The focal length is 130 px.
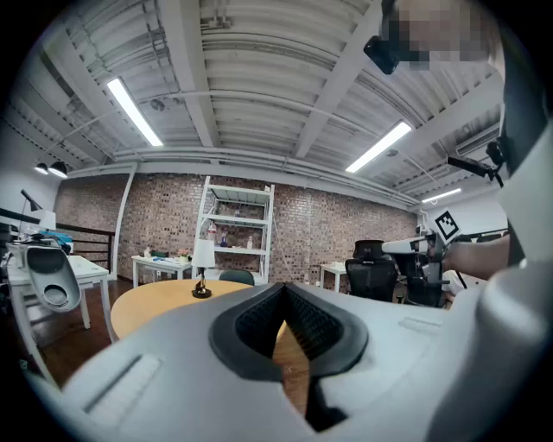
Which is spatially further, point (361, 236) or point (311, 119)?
point (361, 236)

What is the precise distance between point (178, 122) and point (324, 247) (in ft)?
11.877

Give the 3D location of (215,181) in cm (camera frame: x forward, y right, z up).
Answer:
(233.5, -123.9, 70.5)

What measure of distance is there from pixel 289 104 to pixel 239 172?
1.507m

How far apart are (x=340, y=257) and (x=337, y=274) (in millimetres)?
782

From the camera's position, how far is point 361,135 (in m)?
1.767

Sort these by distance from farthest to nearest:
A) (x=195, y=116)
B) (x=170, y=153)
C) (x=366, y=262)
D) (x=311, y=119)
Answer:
(x=170, y=153)
(x=311, y=119)
(x=195, y=116)
(x=366, y=262)

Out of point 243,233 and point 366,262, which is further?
point 243,233

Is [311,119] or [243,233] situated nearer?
[311,119]

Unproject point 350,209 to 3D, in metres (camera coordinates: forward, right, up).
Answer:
(2.860, 1.677, 0.204)

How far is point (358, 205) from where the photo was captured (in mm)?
2939

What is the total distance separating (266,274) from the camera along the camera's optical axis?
1666mm

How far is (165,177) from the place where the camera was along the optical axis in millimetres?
2112

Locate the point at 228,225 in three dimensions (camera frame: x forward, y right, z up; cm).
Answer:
(225.4, -91.7, -14.1)

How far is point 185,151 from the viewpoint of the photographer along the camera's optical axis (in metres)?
1.979

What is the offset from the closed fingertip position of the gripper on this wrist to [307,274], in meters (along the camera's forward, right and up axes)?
(2.281, 0.531, -1.043)

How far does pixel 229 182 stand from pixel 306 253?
2036 mm

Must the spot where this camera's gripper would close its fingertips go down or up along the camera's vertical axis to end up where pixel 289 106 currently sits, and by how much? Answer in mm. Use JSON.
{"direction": "up", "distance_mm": 1628}

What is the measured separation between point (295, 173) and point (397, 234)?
138.82 inches

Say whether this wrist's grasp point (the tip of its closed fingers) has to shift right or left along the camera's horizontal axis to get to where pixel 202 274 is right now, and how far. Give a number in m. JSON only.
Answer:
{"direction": "left", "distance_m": 0.528}

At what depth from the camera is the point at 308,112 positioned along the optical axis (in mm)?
1567

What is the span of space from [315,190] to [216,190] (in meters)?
1.981

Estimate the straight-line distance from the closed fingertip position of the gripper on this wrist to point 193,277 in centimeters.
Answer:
187.9

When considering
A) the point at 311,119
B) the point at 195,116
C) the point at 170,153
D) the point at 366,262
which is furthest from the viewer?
the point at 170,153

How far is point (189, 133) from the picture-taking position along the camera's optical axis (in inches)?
74.65

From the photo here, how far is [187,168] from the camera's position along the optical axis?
224.6 cm

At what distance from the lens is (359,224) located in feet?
9.347
